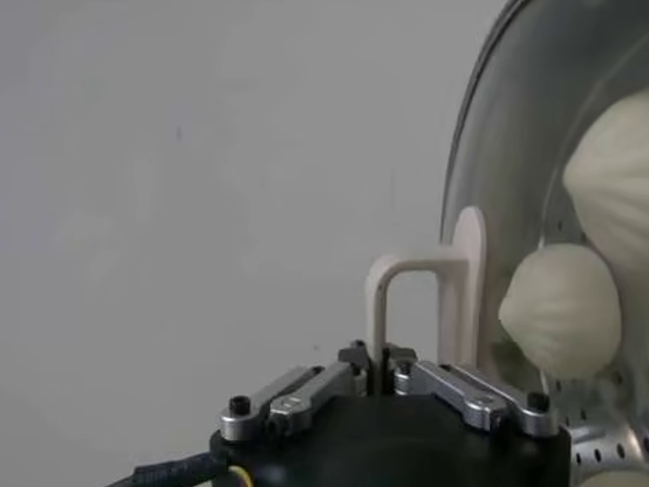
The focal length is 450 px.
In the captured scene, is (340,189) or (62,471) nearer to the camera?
(340,189)

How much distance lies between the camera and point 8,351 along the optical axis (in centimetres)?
50.8

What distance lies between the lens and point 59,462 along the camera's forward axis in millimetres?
525

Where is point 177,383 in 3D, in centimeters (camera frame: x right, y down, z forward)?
(-16.3, 15.6, 51.1)

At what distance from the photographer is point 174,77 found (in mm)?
470

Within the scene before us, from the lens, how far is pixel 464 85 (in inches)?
18.27

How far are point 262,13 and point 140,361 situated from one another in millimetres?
391

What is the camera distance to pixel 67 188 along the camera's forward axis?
1.594ft

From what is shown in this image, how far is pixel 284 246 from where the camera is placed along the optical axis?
19.35 inches

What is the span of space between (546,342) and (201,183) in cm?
36.9

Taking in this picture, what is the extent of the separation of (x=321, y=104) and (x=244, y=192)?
12.2 centimetres

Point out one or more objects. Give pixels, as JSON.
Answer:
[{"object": "glass lid", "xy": [526, 128]}, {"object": "handle", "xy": [430, 299]}]

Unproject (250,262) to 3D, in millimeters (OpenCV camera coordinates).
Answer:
(-79, 21, 494)

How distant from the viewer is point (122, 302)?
0.500 m

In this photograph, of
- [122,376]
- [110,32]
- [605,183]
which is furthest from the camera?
[122,376]

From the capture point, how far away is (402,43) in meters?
0.464

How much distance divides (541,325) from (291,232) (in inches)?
11.72

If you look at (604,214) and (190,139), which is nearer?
(604,214)
